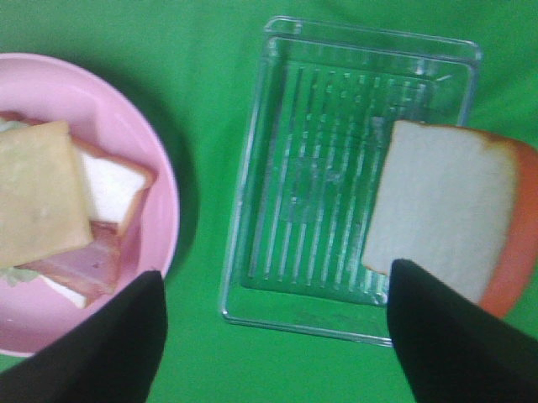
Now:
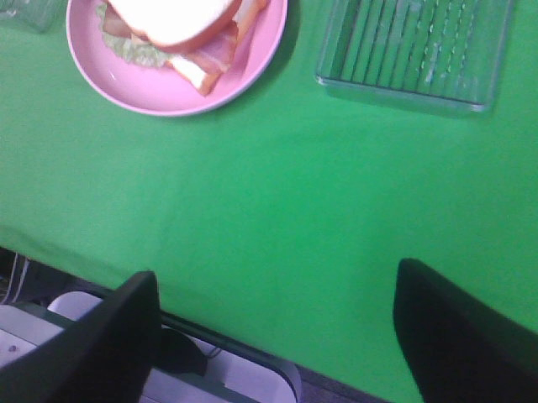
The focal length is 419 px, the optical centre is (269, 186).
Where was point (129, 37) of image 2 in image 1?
out of view
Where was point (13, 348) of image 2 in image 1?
out of view
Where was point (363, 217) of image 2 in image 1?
out of view
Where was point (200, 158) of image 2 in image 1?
hidden
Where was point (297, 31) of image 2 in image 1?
[195, 213]
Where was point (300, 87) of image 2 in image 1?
[208, 282]
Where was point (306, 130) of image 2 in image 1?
[221, 332]
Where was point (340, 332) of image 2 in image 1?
out of view
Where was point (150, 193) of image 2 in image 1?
out of view
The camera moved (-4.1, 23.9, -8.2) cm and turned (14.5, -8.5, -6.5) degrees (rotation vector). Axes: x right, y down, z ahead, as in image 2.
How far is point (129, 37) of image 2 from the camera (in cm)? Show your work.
Same point in image 1: out of view, so can't triangulate
Depth ≈ 38.7 cm
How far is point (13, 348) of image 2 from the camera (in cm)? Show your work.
Same point in image 1: out of view, so can't triangulate
Depth ≈ 59.9 cm
